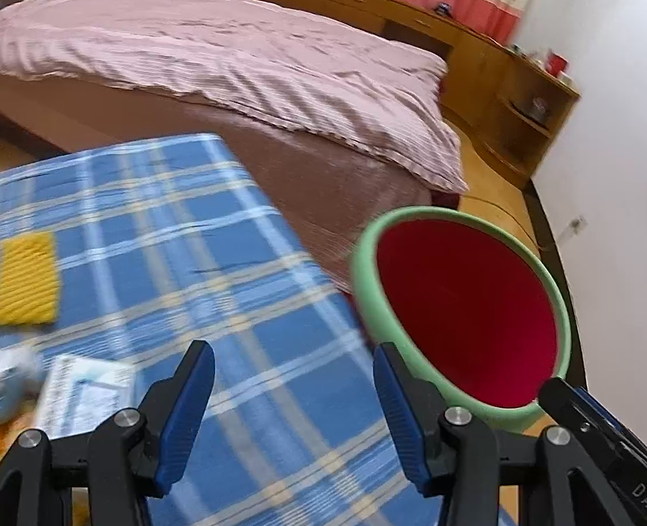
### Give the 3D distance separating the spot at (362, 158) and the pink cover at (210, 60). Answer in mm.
That's roughly 473 mm.

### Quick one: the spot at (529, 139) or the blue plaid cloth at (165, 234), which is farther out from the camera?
The spot at (529, 139) is further away.

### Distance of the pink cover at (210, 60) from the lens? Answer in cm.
It's about 76.2 cm away.

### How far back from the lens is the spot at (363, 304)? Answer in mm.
Looks like 264 mm.

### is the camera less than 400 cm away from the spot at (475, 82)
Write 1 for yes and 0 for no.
1

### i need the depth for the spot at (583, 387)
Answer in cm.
95.6 cm, roughly.

